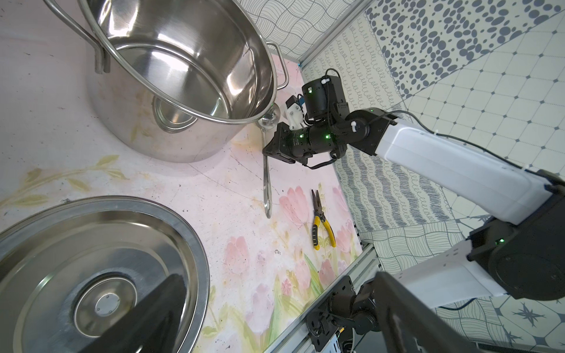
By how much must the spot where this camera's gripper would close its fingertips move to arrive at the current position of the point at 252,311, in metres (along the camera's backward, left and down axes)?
(-0.278, 0.050, 0.196)

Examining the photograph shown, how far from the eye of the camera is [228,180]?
42.8 centimetres

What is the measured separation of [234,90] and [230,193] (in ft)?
0.723

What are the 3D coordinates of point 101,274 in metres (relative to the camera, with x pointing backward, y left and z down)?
(-0.249, 0.224, 0.121)

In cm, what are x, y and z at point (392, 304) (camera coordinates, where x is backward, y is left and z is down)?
(-8.1, -4.7, 5.1)

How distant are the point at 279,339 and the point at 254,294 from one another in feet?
0.323

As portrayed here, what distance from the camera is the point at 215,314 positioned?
0.332m

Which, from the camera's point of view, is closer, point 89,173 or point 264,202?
point 89,173

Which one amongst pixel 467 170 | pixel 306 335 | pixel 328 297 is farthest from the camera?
pixel 328 297

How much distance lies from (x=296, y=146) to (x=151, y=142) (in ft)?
0.851

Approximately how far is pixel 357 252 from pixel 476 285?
396mm

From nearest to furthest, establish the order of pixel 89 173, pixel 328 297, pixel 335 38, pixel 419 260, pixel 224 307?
pixel 89 173 → pixel 224 307 → pixel 328 297 → pixel 419 260 → pixel 335 38

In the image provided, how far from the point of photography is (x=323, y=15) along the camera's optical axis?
2.205 feet

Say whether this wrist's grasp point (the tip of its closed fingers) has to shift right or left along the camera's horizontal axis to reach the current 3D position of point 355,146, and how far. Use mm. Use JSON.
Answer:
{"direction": "right", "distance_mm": 132}

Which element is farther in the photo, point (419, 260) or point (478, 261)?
point (419, 260)

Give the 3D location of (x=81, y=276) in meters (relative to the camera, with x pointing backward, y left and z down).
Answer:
(-0.238, 0.238, 0.118)

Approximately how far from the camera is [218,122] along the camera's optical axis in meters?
0.250

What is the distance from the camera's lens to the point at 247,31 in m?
0.380

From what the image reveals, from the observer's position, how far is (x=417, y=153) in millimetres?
292

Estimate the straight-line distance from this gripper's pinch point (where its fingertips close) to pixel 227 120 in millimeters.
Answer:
210

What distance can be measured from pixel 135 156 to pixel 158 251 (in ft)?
0.493

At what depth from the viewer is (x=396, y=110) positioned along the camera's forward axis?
63.5 centimetres

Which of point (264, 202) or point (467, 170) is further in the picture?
point (264, 202)

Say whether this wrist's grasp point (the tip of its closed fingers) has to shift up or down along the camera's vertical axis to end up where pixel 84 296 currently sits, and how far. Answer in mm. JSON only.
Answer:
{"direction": "down", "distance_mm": 83}

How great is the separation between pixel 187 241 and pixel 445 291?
1.363ft

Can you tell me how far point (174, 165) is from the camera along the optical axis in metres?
0.365

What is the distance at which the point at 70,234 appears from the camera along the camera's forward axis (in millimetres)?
250
